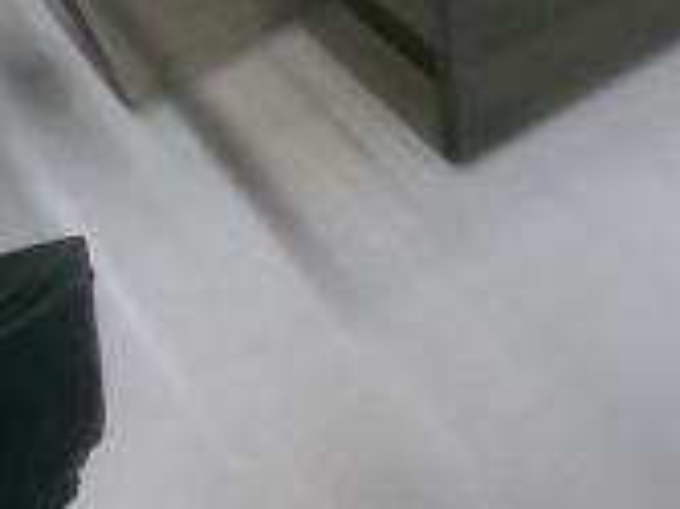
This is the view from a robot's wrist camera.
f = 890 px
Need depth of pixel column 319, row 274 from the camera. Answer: 23.7 cm
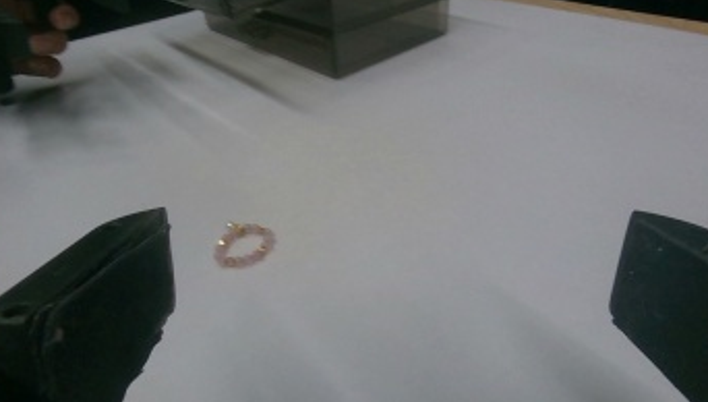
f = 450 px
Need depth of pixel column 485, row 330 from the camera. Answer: 16.7 cm
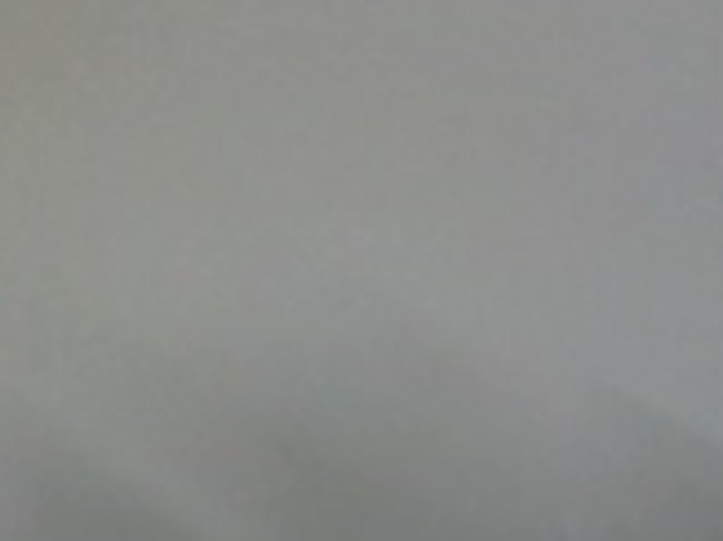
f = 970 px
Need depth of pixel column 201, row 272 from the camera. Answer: 17.7 cm
